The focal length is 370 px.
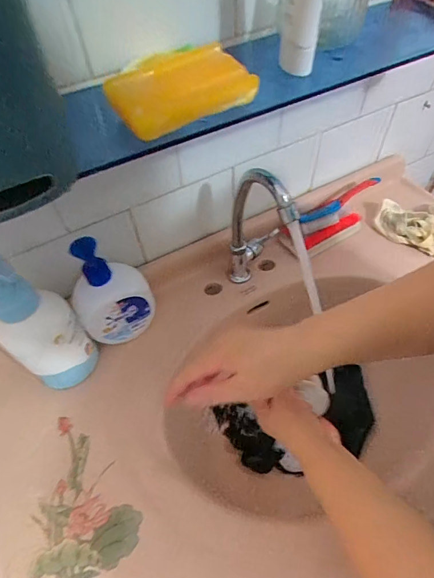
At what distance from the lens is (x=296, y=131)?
49.7cm

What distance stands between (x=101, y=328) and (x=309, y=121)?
1.253ft

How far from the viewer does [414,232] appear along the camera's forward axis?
0.576 meters

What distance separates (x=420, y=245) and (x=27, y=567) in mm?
656

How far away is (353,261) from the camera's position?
1.874 ft

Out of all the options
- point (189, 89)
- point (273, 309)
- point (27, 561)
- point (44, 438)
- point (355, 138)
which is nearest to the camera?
point (189, 89)

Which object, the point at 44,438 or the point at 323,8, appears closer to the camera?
the point at 323,8

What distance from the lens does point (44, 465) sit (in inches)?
16.63

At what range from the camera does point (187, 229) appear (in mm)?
533

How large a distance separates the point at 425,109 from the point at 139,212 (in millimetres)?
530

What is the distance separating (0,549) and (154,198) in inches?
16.62

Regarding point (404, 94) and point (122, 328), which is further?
point (404, 94)

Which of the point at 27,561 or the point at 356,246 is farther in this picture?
the point at 356,246

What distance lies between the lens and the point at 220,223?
0.551m

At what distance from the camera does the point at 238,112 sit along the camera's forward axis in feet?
0.981

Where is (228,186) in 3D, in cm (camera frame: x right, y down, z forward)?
(1.6, -14.4, 52.1)

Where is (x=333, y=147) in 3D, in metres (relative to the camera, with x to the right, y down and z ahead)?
(0.191, -0.232, 0.606)

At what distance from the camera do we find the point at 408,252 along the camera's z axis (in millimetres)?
577

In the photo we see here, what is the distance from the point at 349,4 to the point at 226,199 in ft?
0.850

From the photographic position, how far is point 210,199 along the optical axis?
52.1 centimetres

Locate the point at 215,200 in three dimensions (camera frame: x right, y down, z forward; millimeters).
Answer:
(-2, -126, 528)

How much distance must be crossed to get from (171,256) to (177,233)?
37 millimetres

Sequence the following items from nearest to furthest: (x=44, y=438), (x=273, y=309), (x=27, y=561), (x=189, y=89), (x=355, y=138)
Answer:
(x=189, y=89) → (x=27, y=561) → (x=44, y=438) → (x=273, y=309) → (x=355, y=138)
